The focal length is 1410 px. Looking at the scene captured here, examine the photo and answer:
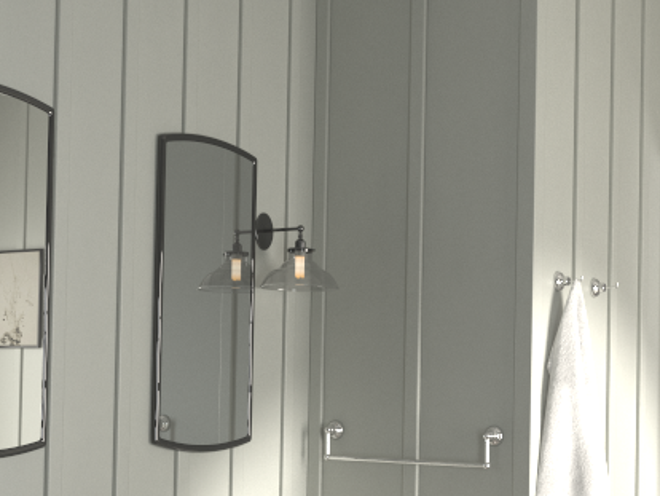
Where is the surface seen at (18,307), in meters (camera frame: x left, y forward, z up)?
(0.74, 3.35, -0.14)

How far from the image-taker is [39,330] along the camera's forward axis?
341 cm

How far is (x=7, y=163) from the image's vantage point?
11.0 feet

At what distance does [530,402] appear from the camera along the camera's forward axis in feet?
12.9

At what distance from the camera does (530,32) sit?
159 inches

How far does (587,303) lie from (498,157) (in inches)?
22.1

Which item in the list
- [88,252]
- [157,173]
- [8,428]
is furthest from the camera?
[157,173]

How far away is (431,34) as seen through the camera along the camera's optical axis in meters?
4.24

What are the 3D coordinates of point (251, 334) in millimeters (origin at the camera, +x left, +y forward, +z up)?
(229, 4088, -251)

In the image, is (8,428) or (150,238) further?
(150,238)

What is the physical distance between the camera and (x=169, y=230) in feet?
12.5

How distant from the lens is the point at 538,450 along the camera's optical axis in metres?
3.95

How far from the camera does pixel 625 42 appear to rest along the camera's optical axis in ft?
15.0

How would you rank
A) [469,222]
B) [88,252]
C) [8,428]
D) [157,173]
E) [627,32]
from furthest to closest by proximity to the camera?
[627,32]
[469,222]
[157,173]
[88,252]
[8,428]

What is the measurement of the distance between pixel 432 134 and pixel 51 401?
4.72 ft

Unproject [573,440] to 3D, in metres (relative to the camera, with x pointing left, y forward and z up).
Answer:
(-0.69, 3.96, -0.55)

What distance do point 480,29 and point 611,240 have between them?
2.61ft

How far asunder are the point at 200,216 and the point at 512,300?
911 millimetres

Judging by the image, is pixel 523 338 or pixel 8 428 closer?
pixel 8 428

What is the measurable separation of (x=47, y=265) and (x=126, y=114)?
51cm

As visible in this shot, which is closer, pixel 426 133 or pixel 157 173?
pixel 157 173

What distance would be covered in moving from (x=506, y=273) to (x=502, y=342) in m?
0.19

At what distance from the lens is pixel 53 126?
3477 mm
